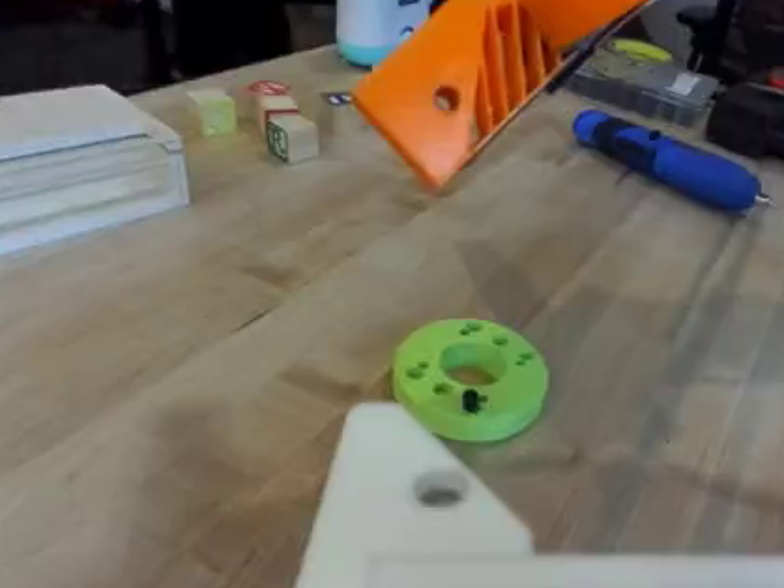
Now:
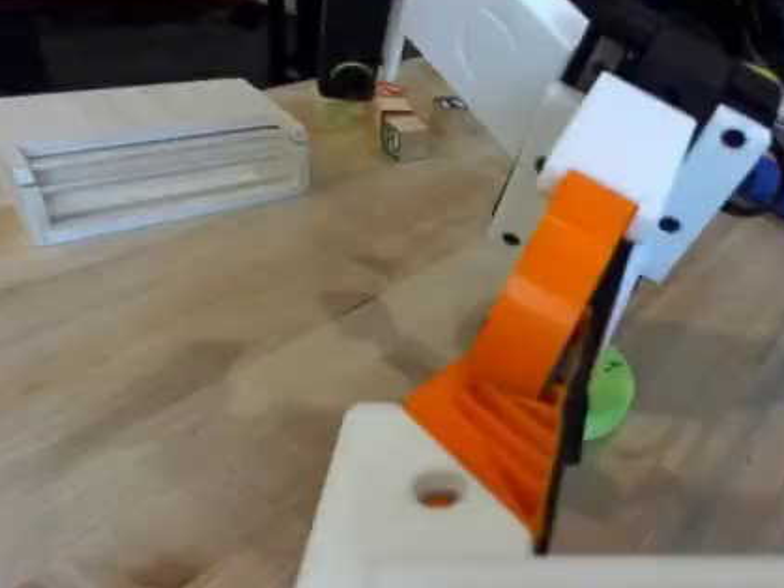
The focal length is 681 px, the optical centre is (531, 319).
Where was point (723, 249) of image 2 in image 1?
[629, 231]
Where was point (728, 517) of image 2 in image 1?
[650, 499]
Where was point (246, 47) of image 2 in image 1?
[121, 47]
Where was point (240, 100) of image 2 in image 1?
[103, 108]
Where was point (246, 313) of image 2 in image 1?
[126, 341]
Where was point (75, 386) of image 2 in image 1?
out of view
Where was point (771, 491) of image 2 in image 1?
[690, 468]
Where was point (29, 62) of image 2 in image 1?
out of view
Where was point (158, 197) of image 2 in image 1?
[15, 221]
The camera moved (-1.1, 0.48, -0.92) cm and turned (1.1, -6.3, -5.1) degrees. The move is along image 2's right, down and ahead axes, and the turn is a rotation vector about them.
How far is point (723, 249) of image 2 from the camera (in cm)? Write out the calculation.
Match in image 1: (629, 231)
Lens distortion: small
Corrected for the turn = (629, 231) rotated by (-1.1, 6.3, 5.1) degrees = (714, 255)
Disparity in x = 714 - 723 = -9 px, too small to triangulate
Depth ≈ 59.4 cm
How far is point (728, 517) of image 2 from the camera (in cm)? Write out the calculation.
Match in image 1: (650, 499)
Lens distortion: small
Corrected for the turn = (650, 499) rotated by (-1.1, 6.3, 5.1) degrees = (712, 531)
Disparity in x = 712 - 728 = -16 px
Pixels from centre = 712 - 531 = 181 px
Depth = (focal length × move right - pixels from centre × move ahead) / disparity = (681 × (-1.1) - 181 × (-0.92)) / (-16) = (-749.1 - (-166.52)) / (-16) = -582.58 / (-16) = 36.4 cm
